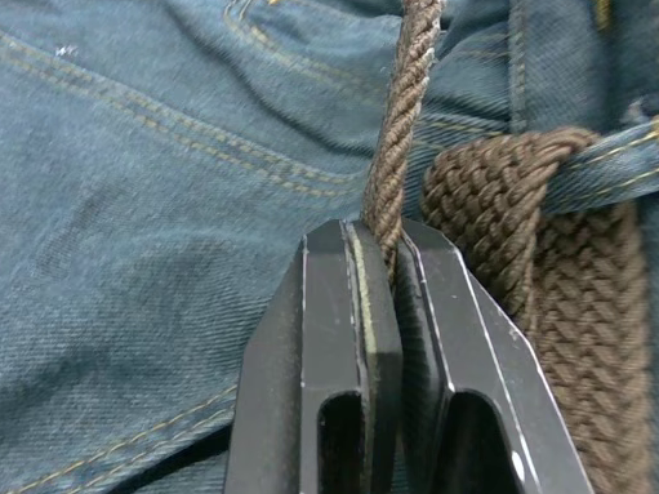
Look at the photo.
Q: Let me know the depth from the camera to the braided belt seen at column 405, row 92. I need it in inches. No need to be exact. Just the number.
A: 3
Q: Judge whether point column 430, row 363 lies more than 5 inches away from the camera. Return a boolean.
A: false
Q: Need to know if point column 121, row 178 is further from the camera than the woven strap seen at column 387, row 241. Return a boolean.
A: true
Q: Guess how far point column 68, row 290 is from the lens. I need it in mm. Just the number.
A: 116
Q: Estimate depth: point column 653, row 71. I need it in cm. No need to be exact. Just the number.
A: 9
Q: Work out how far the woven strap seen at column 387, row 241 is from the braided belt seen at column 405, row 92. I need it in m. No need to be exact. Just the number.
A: 0.02
